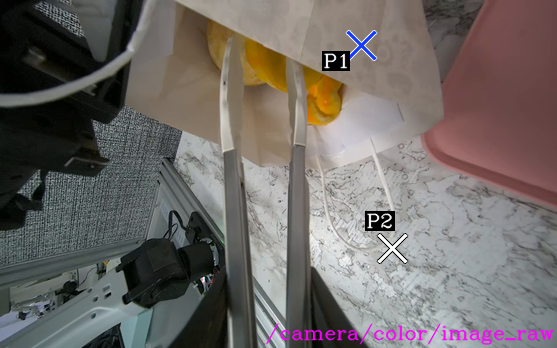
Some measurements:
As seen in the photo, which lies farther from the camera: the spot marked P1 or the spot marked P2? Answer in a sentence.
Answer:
Depth comparison of the spot marked P1 and the spot marked P2: the farther is the spot marked P2.
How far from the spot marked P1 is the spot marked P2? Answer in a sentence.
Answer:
Going straight from the spot marked P2 to the spot marked P1 covers 19 cm.
